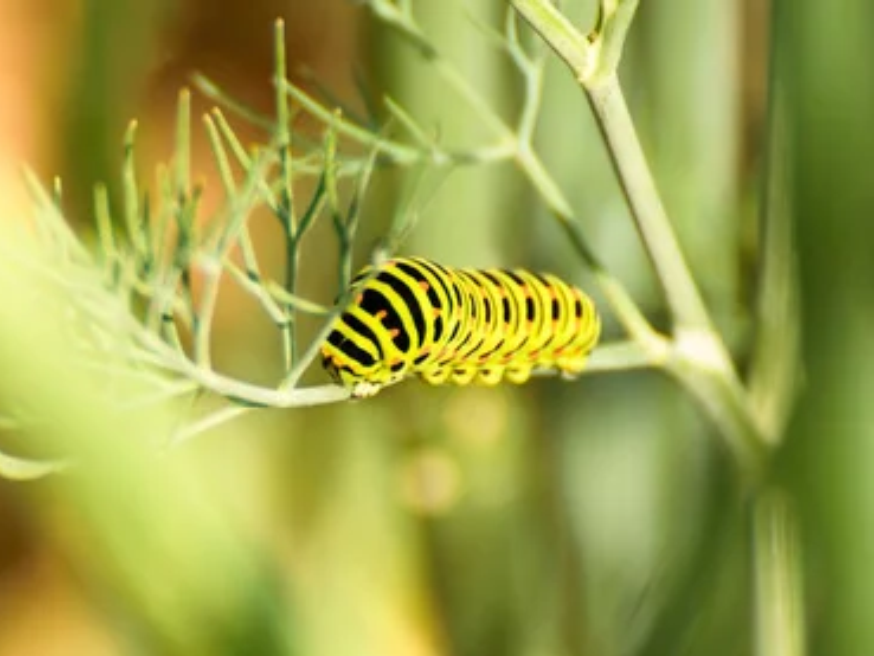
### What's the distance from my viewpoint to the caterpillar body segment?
10.5 in.

